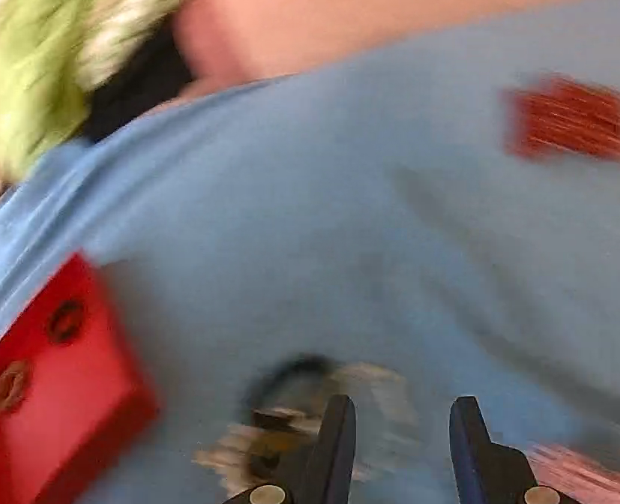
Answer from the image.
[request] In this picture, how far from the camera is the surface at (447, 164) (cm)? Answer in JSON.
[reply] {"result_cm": 33.0}
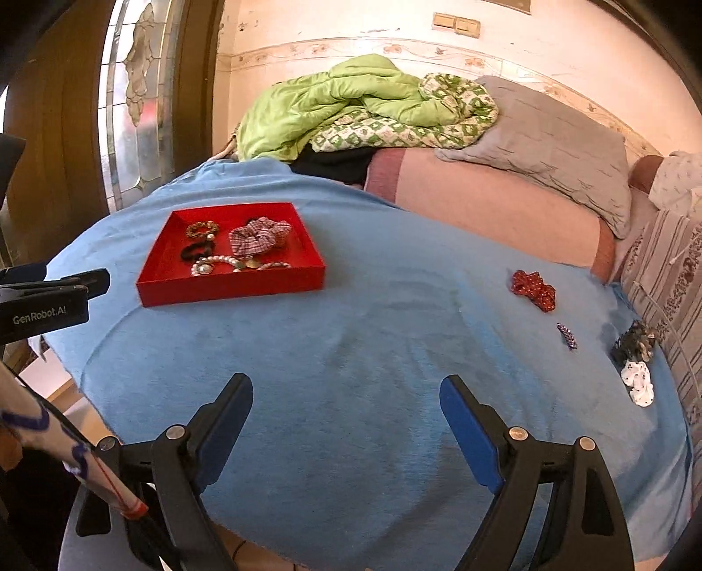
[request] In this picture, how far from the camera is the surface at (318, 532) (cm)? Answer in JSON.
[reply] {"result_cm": 13.0}
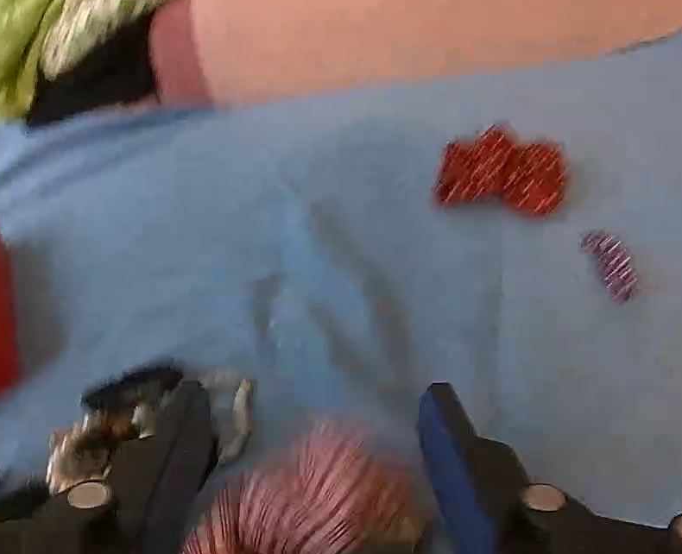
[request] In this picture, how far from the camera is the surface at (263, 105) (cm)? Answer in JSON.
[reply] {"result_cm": 62.1}
